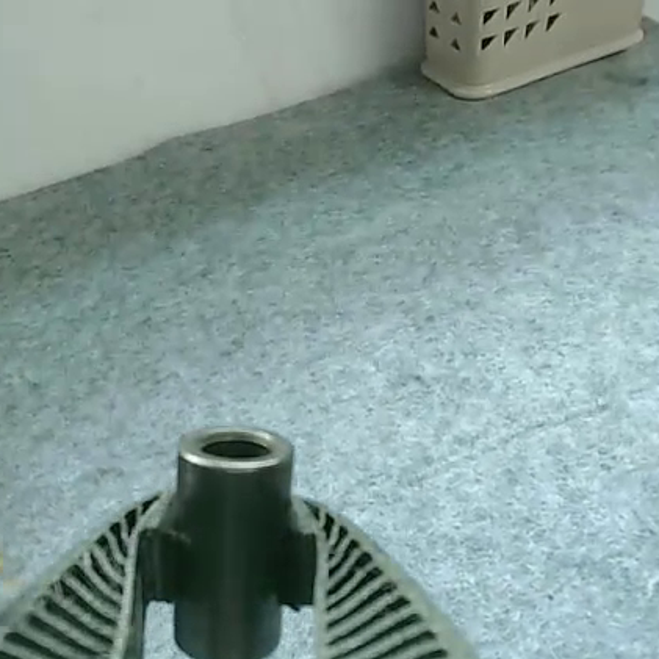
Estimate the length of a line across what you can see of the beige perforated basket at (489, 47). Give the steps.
True span ≈ 13.3 cm
Edge pixels: (426, 49), (623, 49)
Span in the image = 623 - 426 = 197 px
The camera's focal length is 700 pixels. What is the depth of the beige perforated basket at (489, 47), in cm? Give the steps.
Distance from the camera = focal length · true span / span in the image = 700 · 13.3 / 197 = 47.3 cm
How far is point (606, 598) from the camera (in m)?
0.23
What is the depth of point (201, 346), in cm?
33.6
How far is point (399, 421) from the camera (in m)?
0.29
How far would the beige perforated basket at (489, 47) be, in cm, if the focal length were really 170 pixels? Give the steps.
Distance from the camera = focal length · true span / span in the image = 170 · 13.3 / 197 = 11.5 cm
